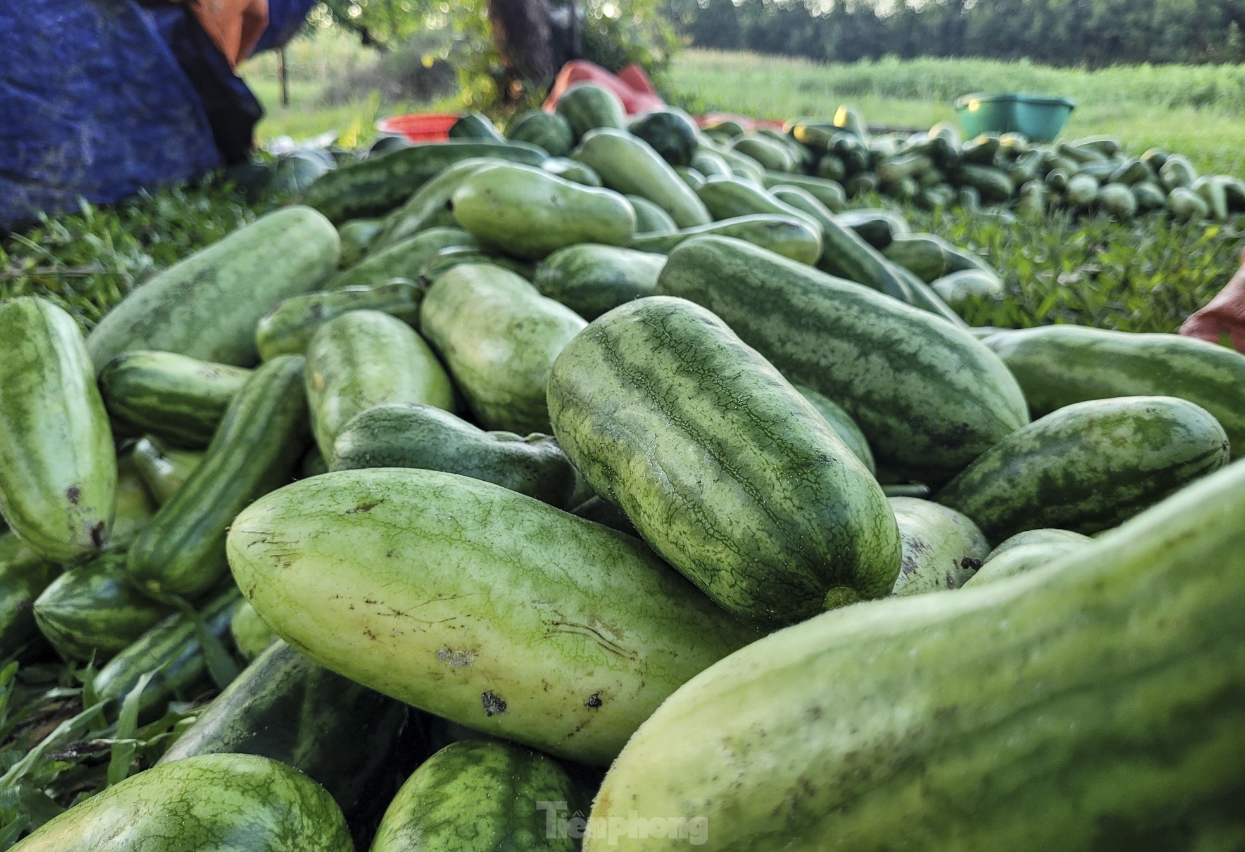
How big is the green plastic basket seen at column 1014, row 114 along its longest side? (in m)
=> 0.49
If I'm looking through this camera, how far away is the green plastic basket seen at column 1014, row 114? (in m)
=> 4.03
